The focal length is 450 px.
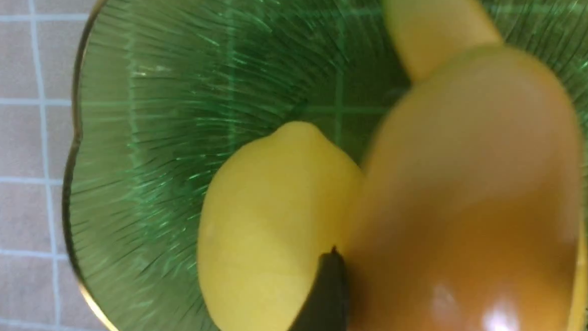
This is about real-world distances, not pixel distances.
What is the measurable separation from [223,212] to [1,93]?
16.6cm

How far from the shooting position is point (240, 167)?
14.9 cm

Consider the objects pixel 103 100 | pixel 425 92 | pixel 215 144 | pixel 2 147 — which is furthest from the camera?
pixel 2 147

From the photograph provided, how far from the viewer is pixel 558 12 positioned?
0.17m

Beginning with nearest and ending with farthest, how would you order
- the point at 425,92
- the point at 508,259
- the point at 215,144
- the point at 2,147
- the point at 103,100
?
the point at 508,259 → the point at 425,92 → the point at 103,100 → the point at 215,144 → the point at 2,147

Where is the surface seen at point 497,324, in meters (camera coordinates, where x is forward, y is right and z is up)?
(0.097, 0.043, -0.034)

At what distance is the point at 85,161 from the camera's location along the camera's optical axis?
0.608ft

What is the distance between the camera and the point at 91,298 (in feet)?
0.62

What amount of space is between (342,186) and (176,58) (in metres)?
0.10

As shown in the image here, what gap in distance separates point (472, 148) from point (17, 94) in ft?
0.74

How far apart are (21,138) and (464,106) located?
221mm

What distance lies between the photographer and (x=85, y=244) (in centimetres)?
19.0

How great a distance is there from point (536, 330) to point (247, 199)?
8.4cm

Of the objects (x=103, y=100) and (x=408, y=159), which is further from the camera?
(x=103, y=100)

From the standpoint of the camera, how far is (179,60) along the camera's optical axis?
0.635 feet

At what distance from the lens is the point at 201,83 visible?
20.2cm

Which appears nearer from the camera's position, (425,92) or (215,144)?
(425,92)

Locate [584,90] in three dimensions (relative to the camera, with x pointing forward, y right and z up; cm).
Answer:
(17.3, 11.0, 2.8)

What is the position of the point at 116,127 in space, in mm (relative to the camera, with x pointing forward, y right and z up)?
(190, -74, 16)

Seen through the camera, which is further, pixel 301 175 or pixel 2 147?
pixel 2 147

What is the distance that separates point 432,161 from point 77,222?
147 mm

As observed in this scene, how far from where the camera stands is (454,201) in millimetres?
105

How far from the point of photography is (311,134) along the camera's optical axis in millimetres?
151
